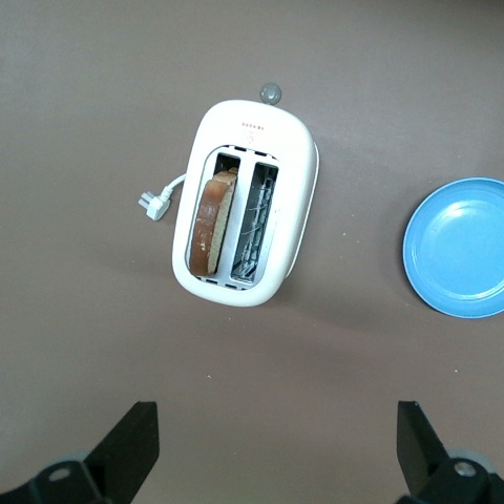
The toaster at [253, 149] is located 31.7 cm from the end effector's fingertips.
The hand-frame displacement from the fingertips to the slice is 7.2 cm left, 10.4 cm up and 23.2 cm forward.
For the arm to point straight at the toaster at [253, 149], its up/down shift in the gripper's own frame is 15.1 cm up.
